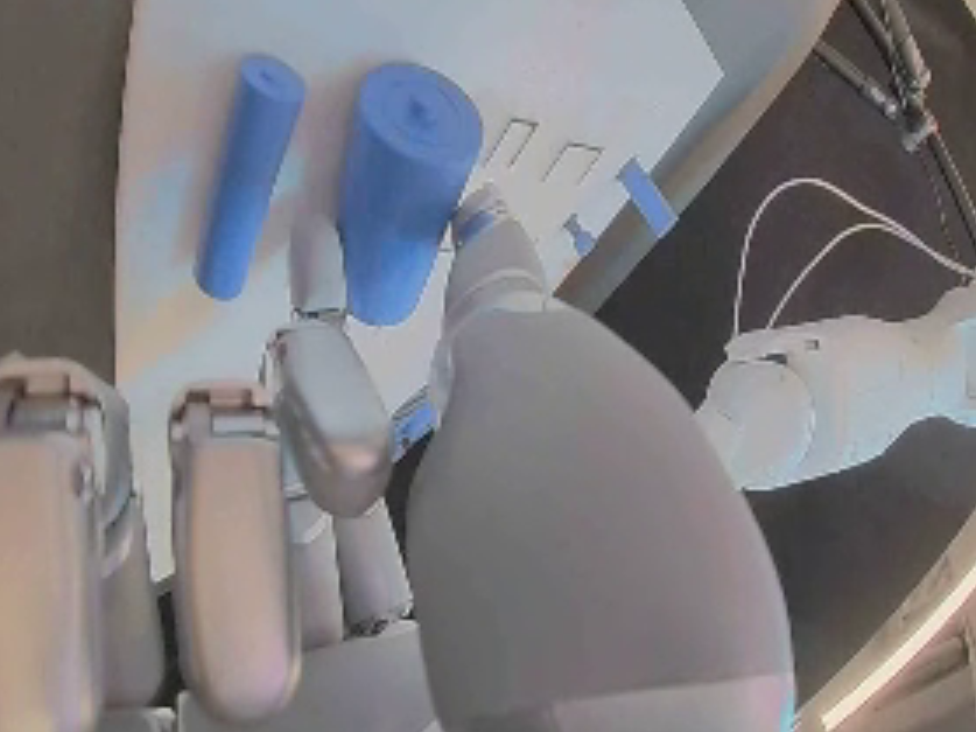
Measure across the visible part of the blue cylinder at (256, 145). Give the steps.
Physical span ≈ 5.1 cm
Edge pixels: (222, 300), (276, 61)
Span in pixels = sqrt((276 - 222)^2 + (300 - 61)^2) = 245 px
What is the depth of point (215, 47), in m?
0.082
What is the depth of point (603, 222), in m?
0.361
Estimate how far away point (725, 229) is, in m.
0.670
